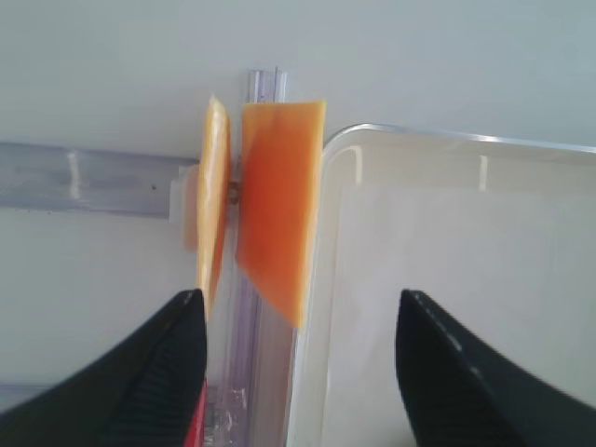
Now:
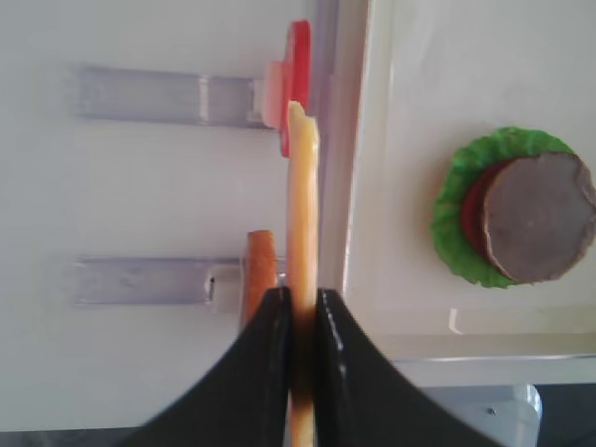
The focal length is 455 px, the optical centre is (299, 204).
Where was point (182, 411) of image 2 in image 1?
on the gripper
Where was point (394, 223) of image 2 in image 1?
out of view
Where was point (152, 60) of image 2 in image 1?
[49, 371]
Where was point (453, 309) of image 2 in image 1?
out of view
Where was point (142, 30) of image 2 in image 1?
[38, 339]
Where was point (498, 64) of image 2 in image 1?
hidden
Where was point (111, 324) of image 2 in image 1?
out of view
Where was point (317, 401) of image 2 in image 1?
on the gripper
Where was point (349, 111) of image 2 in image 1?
[281, 420]
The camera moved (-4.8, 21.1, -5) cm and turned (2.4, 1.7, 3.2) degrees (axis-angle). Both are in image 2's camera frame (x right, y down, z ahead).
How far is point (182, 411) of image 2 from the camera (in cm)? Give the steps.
Match in image 1: it moves with the camera, so can't triangulate
Depth by eye ≈ 6.6 cm
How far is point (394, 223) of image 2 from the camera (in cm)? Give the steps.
Match in image 1: out of view, so can't triangulate
Depth by eye ≈ 34.4 cm
